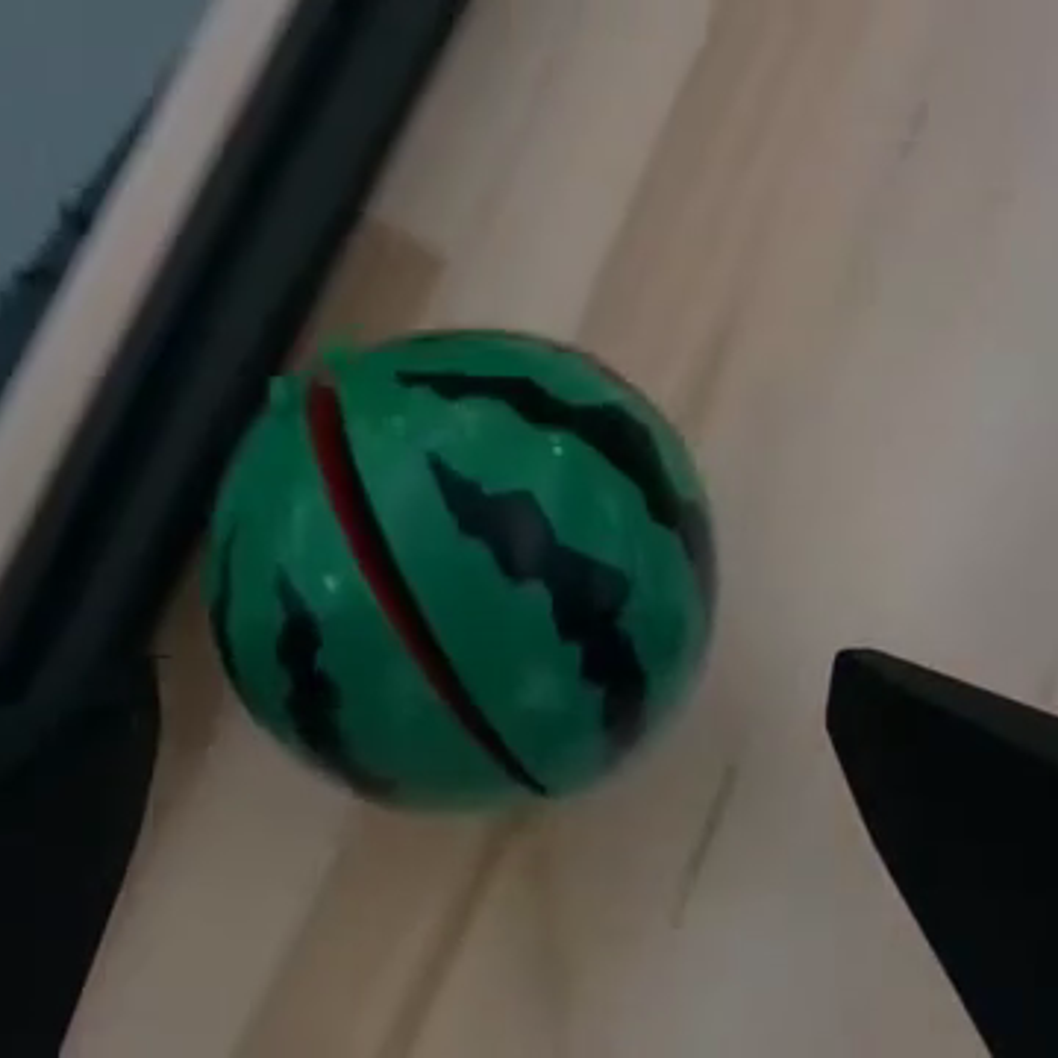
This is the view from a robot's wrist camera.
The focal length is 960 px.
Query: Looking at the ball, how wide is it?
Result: 5.8 centimeters.
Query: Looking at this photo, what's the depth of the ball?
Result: 9.5 centimeters.
